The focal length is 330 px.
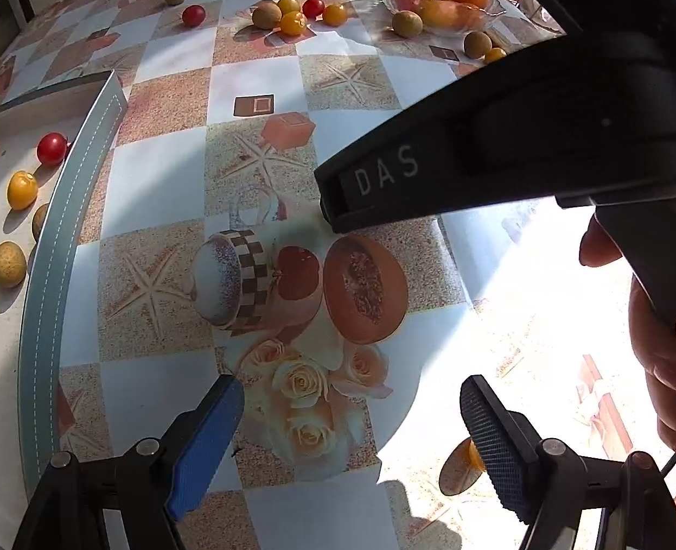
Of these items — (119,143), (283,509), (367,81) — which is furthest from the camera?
(367,81)

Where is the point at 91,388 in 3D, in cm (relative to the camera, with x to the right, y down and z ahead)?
(-12.4, 5.4, 12.7)

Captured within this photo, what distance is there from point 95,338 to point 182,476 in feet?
0.360

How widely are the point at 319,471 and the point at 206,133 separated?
0.635 feet

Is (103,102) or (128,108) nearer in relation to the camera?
(103,102)

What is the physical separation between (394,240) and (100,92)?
0.649 feet

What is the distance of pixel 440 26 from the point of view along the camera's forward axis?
23.1 cm

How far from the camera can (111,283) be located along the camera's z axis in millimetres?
145

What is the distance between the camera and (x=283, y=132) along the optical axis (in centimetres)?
18.6

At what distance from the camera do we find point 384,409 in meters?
0.144

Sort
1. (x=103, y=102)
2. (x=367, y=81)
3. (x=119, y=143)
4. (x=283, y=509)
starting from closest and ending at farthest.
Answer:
(x=283, y=509) < (x=103, y=102) < (x=119, y=143) < (x=367, y=81)

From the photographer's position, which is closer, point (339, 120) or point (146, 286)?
point (146, 286)

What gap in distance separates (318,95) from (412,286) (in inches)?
5.45

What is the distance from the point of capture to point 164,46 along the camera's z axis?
8.13 inches

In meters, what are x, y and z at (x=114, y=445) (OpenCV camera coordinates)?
(-0.110, 0.080, 0.120)

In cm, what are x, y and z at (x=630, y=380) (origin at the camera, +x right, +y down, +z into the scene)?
(20.9, 7.4, 16.2)

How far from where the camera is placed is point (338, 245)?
166 mm

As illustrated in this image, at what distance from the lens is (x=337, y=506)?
0.413 feet

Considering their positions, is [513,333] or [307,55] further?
[307,55]

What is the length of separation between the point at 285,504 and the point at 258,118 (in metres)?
0.210

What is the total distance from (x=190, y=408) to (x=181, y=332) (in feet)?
0.116

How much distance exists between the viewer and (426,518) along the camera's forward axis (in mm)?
127

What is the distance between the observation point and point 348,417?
14.1 centimetres
